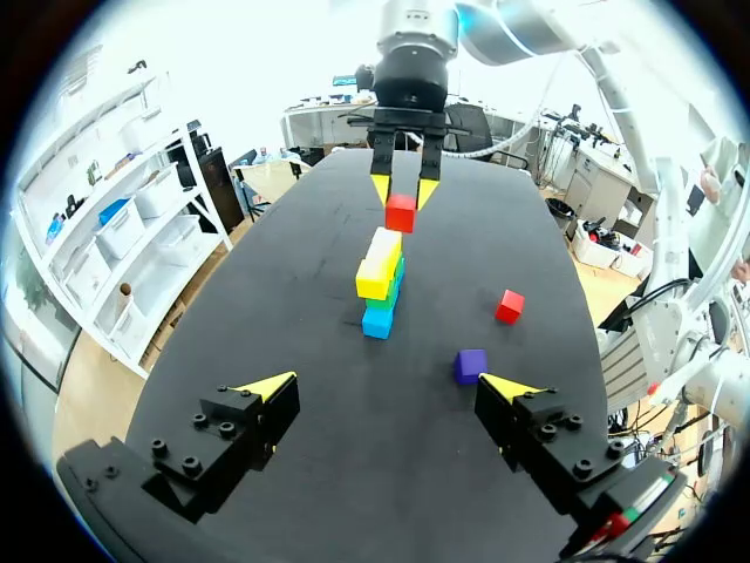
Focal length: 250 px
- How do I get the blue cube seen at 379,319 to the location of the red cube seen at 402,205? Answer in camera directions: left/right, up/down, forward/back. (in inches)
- 1 inch right, 5 inches up, 2 inches back.
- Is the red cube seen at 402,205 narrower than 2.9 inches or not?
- Yes.
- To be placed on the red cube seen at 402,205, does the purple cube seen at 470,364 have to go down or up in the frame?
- Up.
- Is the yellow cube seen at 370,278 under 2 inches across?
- Yes.
